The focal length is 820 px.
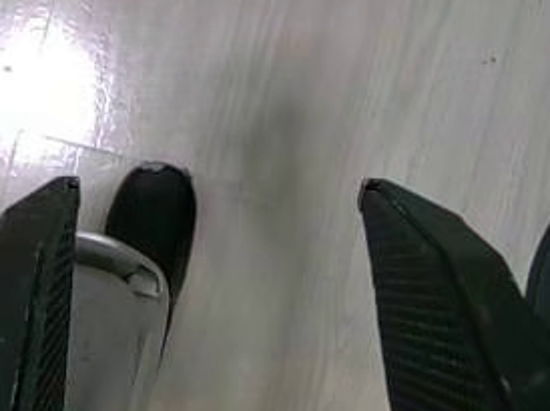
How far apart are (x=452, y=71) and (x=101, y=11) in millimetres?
290

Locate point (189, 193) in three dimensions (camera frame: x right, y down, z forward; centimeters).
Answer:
(-6.8, -1.0, 64.8)

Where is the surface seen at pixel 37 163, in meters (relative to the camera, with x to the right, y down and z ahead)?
(-0.191, -0.033, 0.639)

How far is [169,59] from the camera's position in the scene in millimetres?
646

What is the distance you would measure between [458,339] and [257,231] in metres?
0.587

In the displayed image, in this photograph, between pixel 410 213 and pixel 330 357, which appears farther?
pixel 330 357

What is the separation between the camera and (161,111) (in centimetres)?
65.1

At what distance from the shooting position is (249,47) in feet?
2.154

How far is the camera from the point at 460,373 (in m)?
0.087

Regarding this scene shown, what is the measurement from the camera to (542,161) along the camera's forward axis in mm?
712

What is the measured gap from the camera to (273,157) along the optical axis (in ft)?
2.208

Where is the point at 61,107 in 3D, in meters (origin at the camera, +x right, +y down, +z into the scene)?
(-0.171, -0.078, 0.637)

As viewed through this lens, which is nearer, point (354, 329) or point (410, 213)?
point (410, 213)

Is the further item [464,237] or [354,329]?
[354,329]

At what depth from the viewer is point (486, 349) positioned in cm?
8.3

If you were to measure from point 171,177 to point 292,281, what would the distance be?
0.131 m

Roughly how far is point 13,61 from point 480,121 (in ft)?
1.260

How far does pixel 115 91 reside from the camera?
0.642m

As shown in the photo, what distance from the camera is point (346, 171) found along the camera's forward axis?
68.6 centimetres

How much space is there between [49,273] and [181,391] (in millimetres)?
606

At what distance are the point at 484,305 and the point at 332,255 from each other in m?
0.602
